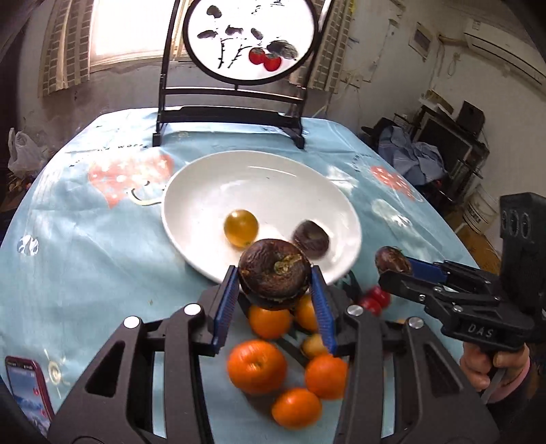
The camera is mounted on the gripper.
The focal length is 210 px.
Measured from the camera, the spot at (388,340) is 6.2 cm away.
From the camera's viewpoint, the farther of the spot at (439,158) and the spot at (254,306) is the spot at (439,158).
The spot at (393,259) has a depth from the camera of 15.0 cm.
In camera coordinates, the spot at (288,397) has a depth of 11.1 cm.
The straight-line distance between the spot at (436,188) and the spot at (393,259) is 102.4 cm.
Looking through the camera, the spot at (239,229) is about 21.2 cm away.
